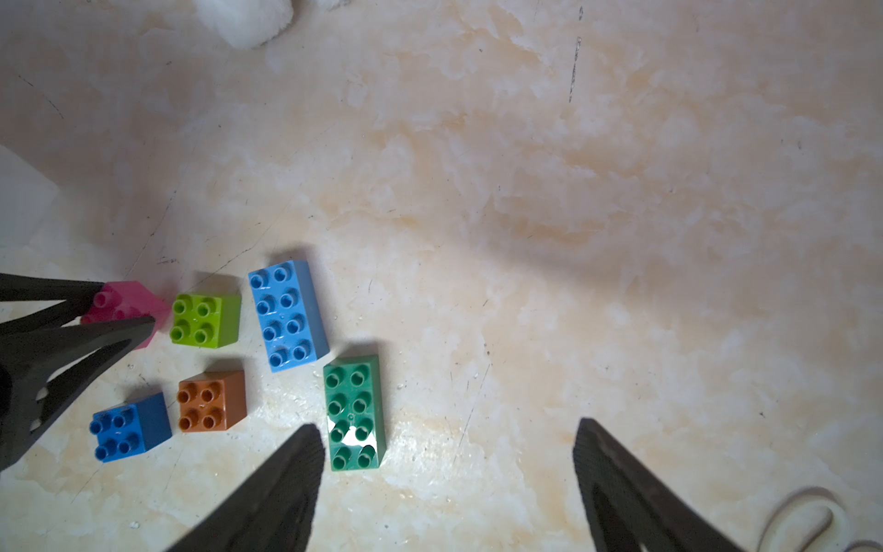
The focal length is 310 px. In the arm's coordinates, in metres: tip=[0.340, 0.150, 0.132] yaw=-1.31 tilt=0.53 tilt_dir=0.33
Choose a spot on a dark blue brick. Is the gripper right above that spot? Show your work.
Dark blue brick: at (129, 425)
Going straight down, the gripper lands at: (451, 362)
Offset right in the image ≈ -0.217 m
Offset up in the image ≈ -0.040 m
Image right, in the arm's axes = (cos(yaw), sin(yaw)) = (cos(-1.31), sin(-1.31)) = (0.258, -0.966)
Image up, in the arm's axes = (-sin(yaw), cos(yaw)) = (0.966, 0.258)
Move = offset right · image right + offset up · image up = -0.217 · (0.258, -0.966) + (-0.040) · (0.966, 0.258) = (-0.095, 0.199) m
Target = tip + move = (0.340, 0.150) + (-0.095, 0.199) = (0.245, 0.349) m
Length of the move = √((-0.095)² + 0.199²) = 0.221 m
Lined up (within 0.02 m)? 0.221 ≥ 0.02, so no
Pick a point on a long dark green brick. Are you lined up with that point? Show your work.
Long dark green brick: at (355, 411)
Going straight down, the gripper lands at: (451, 362)
Offset right in the image ≈ -0.061 m
Offset up in the image ≈ -0.025 m
Image right, in the arm's axes = (cos(yaw), sin(yaw)) = (cos(-1.31), sin(-1.31)) = (0.258, -0.966)
Image up, in the arm's axes = (-sin(yaw), cos(yaw)) = (0.966, 0.258)
Move = offset right · image right + offset up · image up = -0.061 · (0.258, -0.966) + (-0.025) · (0.966, 0.258) = (-0.040, 0.052) m
Target = tip + move = (0.340, 0.150) + (-0.040, 0.052) = (0.300, 0.202) m
Length of the move = √((-0.040)² + 0.052²) = 0.066 m
Lined up (within 0.02 m)? 0.066 ≥ 0.02, so no
